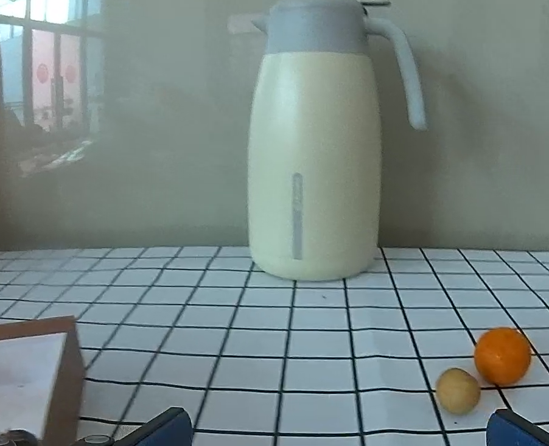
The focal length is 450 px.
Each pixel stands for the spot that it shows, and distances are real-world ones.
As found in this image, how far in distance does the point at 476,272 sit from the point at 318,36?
0.287m

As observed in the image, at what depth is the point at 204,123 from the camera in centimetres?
54.8

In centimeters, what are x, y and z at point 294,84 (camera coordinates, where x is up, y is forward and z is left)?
(12.5, 39.8, -1.5)

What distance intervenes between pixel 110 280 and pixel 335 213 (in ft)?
0.791

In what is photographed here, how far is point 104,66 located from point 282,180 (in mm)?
316

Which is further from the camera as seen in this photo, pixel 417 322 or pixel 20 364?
pixel 417 322

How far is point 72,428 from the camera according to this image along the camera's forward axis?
0.223 m

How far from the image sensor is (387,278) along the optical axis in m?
0.438

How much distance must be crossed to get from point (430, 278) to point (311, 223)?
0.134 metres

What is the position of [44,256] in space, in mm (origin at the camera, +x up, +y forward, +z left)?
(-32, 545, 303)

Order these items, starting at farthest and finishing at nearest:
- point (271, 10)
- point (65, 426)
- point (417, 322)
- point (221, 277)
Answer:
point (221, 277) > point (271, 10) > point (417, 322) > point (65, 426)

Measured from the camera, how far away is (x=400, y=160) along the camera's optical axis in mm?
531

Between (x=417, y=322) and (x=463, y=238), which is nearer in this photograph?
(x=417, y=322)

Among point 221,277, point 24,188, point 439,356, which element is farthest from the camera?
point 24,188

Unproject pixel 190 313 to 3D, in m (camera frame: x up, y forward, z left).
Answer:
(-0.075, 0.380, 0.072)

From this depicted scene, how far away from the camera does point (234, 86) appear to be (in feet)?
1.754

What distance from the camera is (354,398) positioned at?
0.847 ft

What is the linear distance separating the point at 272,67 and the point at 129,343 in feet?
0.884

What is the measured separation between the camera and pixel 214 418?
246 millimetres

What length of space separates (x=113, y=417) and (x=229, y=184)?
14.05 inches

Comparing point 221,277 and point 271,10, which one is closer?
point 271,10

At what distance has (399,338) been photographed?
32.6cm

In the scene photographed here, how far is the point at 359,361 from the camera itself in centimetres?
29.9
